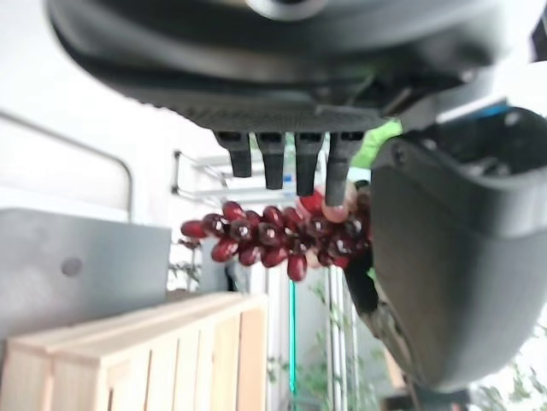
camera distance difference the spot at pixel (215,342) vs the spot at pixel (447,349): 47.4 cm.
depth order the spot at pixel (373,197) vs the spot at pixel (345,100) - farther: The spot at pixel (373,197).
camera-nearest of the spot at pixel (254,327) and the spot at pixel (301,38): The spot at pixel (301,38).
